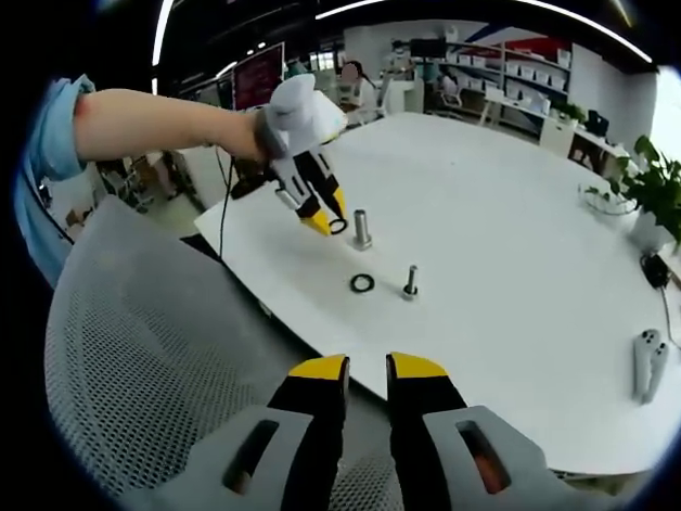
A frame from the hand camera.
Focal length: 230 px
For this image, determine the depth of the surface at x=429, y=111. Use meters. 3.705 meters
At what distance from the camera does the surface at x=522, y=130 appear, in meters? 2.895 meters
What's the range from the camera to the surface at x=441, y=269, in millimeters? 324 millimeters
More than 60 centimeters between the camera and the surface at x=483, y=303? no
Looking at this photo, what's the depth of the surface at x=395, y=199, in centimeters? 47.0 centimeters
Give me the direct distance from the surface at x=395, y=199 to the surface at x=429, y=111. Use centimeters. 457.7 centimeters
